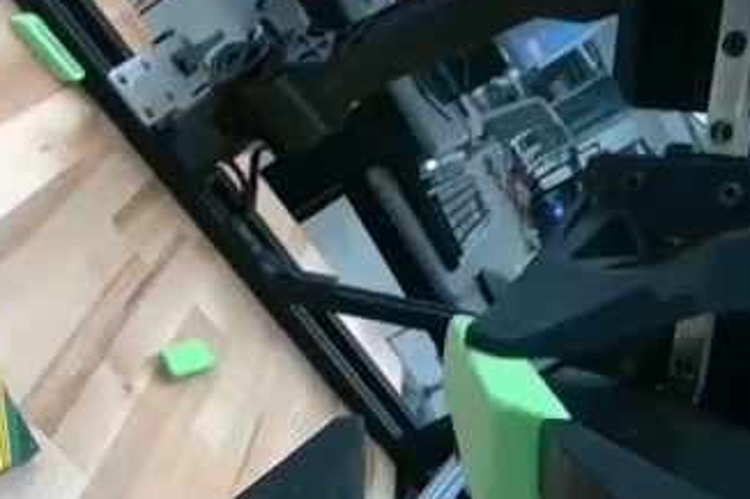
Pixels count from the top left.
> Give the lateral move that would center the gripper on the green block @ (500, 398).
0.007 metres right, approximately.
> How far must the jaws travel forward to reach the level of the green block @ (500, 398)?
0.006 metres forward.
